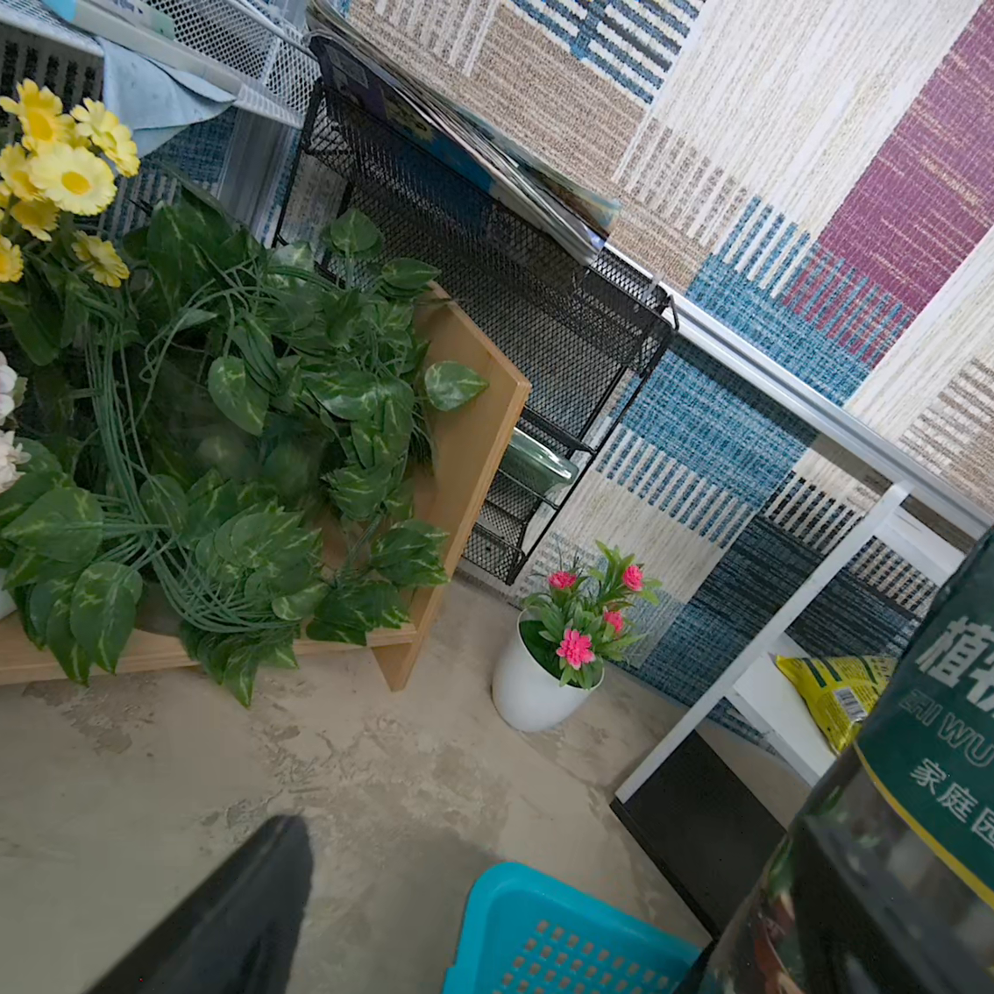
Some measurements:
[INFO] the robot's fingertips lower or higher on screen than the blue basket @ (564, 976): higher
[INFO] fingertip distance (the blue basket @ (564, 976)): 32.6 cm
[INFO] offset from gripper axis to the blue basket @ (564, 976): right by 0.4 cm / down by 29.8 cm
